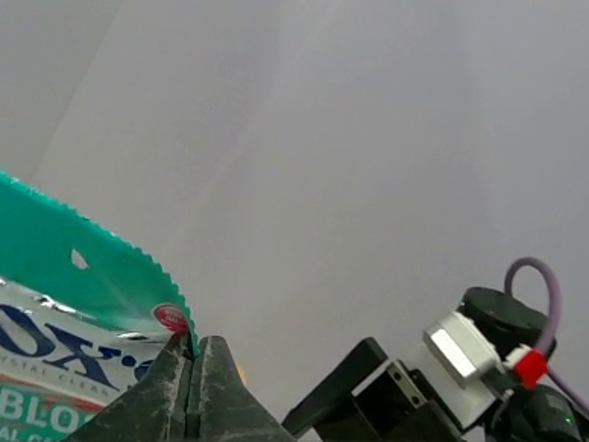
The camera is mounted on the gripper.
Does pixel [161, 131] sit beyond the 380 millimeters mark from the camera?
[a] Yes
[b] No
[a]
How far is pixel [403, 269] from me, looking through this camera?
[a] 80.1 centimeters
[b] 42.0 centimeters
[a]
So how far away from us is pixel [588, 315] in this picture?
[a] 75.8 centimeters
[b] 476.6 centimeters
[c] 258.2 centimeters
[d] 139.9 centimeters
[a]
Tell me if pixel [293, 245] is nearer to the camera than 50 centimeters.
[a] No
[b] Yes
[a]
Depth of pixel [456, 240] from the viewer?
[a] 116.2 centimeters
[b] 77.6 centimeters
[b]
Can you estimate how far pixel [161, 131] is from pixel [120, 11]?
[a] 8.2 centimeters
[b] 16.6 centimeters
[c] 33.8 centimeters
[b]
